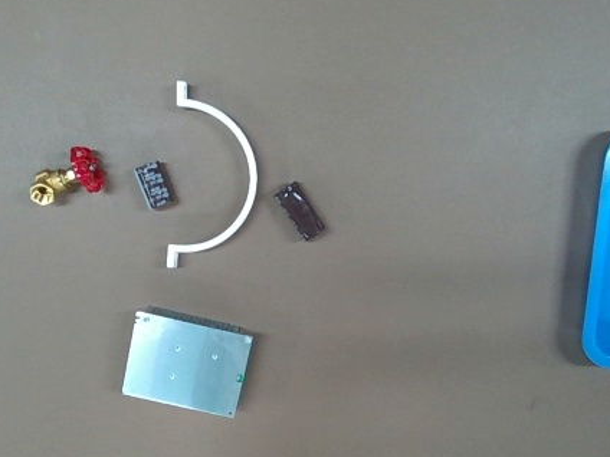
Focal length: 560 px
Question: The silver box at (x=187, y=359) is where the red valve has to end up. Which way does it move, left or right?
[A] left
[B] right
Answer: [B]

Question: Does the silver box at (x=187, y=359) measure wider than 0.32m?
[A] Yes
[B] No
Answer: [B]

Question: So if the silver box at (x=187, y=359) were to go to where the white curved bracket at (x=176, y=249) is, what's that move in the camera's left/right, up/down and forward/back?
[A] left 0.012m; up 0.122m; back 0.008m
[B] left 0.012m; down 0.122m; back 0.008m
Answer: [A]

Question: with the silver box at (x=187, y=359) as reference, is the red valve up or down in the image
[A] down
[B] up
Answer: [B]

